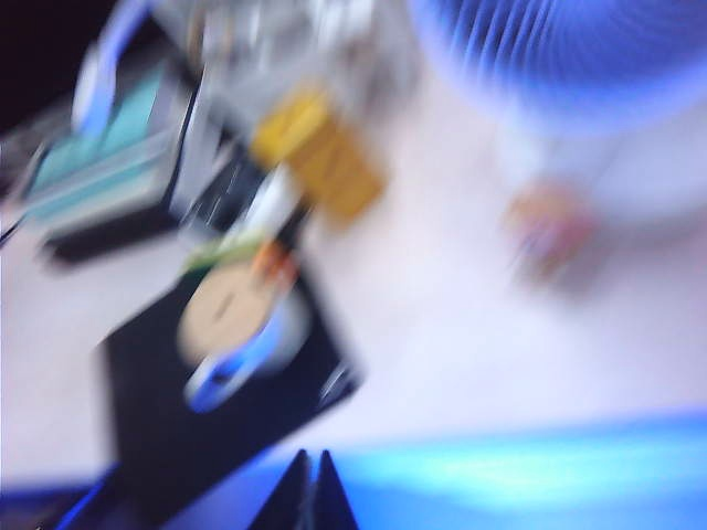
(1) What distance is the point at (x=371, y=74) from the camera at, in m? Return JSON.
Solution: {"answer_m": 0.592}
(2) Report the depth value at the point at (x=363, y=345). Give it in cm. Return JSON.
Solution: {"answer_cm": 47.6}
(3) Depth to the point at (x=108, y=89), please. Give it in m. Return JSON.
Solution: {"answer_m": 0.433}
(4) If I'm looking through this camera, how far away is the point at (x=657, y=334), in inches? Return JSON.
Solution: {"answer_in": 14.2}
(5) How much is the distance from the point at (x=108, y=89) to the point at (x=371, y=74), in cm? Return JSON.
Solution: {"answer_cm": 28.8}
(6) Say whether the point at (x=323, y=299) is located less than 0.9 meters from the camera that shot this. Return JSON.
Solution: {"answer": true}
